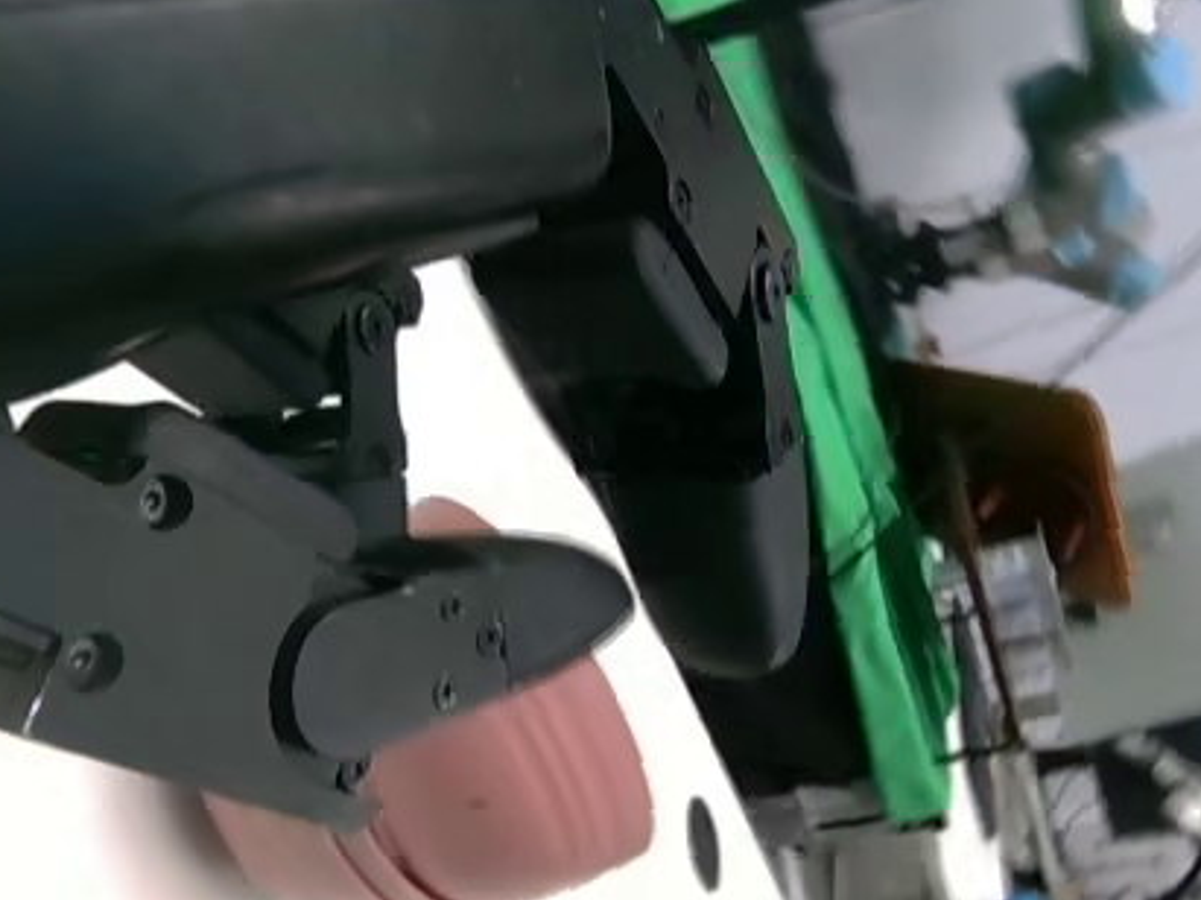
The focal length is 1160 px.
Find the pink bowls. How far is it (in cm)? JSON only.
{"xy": [486, 805], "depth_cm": 28.2}
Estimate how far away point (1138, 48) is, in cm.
131.3
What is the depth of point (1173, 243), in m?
2.115
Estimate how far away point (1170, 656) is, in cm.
148.8
